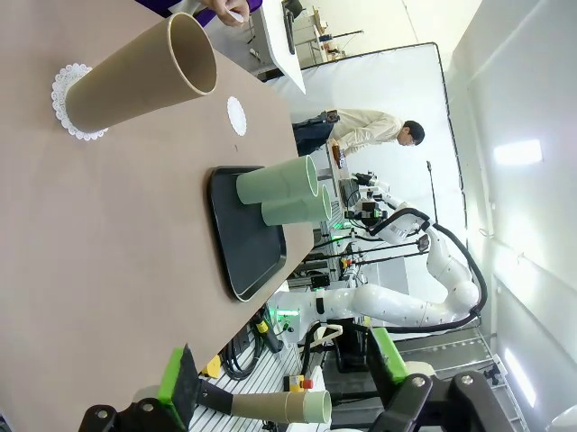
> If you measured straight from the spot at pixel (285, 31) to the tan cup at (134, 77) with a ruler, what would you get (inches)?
62.6 in
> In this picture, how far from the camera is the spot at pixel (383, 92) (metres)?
3.344 m
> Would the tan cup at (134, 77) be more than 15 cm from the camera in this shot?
Yes
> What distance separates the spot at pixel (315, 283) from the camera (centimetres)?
277.6 cm
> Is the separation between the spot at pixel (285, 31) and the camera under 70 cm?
No
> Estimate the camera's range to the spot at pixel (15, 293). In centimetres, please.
20.5 cm
